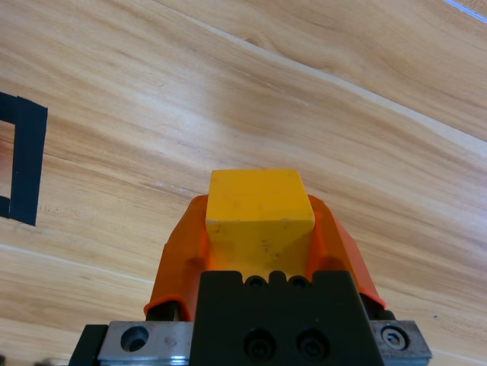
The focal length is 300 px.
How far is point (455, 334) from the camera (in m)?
0.33
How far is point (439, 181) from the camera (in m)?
0.24
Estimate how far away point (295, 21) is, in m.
0.19
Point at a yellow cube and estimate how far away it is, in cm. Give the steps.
Pixel: (259, 211)
Edge pixels: (206, 225), (313, 223)
Size in pixels = sqrt((313 - 206)**2 + (225 - 223)**2) = 107 px
Actual size ~ 4.1 cm
Depth = focal length * actual size / size in pixels = 300 * 4.1 / 107 = 11.5 cm
